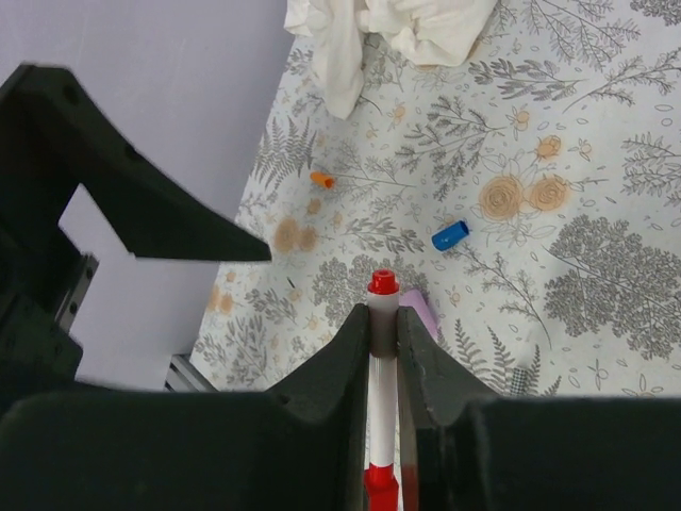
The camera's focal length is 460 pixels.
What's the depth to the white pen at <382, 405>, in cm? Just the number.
15.0

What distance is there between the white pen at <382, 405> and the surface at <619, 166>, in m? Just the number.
0.278

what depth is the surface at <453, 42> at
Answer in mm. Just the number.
420

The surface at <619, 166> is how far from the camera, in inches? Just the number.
12.5

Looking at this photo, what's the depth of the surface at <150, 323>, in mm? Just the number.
676

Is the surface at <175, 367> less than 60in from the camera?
yep

